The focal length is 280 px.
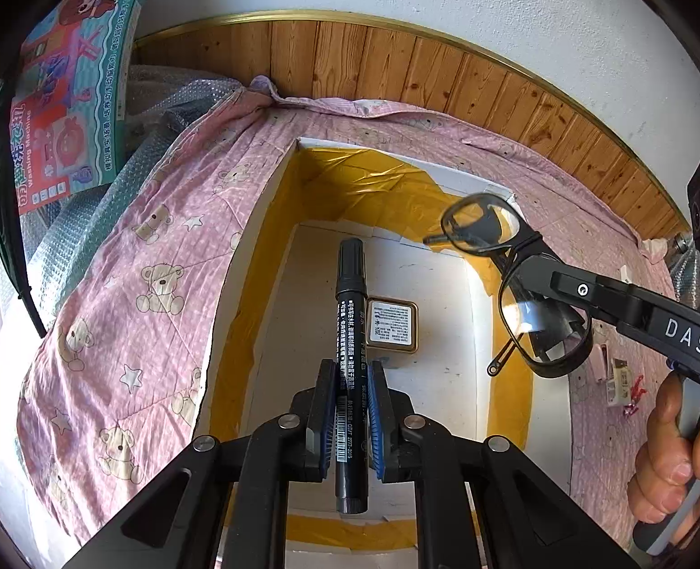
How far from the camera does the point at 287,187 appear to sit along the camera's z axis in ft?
0.770

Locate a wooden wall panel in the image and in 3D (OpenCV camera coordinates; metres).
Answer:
(395, 67), at (0.087, -0.421, 0.407)

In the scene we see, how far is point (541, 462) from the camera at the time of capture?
0.419 ft

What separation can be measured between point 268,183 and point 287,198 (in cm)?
5.2

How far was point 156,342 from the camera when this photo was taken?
0.743 feet

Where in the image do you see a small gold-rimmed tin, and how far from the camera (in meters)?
(393, 324), 0.221 meters

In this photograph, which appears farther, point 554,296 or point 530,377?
point 530,377

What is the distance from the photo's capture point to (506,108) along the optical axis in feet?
1.378

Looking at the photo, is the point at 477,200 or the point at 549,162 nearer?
the point at 477,200

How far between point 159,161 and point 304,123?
266 mm

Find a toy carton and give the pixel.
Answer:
(66,108)

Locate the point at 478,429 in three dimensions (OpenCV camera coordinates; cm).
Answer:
(12.9, 14.3, 22.6)

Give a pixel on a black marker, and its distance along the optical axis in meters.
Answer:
(350, 306), 0.129 meters

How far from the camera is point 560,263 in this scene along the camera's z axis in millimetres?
109

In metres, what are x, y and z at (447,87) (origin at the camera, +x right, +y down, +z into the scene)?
(0.193, -0.394, 0.420)

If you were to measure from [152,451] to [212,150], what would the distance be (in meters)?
0.435

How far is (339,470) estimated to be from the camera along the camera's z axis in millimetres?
95

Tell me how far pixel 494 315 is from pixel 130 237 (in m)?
0.453

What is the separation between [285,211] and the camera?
0.250 meters

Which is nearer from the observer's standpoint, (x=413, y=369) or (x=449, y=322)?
(x=413, y=369)

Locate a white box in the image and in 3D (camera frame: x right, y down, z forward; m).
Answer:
(270, 207), at (-0.063, -0.061, 0.206)

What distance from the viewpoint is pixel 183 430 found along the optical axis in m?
0.192
